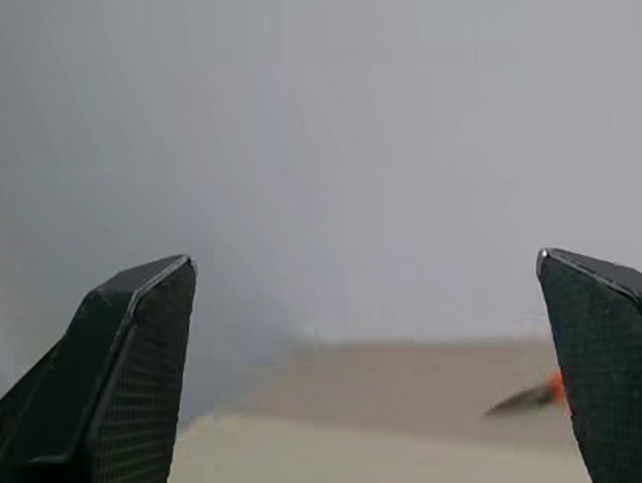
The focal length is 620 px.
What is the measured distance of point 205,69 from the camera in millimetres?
805

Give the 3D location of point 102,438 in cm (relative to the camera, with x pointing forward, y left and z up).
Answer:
(6.1, 2.2, -2.0)

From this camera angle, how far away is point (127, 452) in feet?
0.221

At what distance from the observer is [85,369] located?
0.065m

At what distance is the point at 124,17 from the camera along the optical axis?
2.763 ft

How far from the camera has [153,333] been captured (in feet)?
0.259

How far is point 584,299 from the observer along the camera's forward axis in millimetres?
88

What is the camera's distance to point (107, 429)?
0.062 m

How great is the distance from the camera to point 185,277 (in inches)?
3.82

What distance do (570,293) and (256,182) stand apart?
2.471ft

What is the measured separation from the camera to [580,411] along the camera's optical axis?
0.088m

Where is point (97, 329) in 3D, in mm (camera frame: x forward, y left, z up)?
(70, 26, -10)

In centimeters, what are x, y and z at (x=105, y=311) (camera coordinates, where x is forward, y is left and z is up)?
(7.3, 2.6, -0.8)
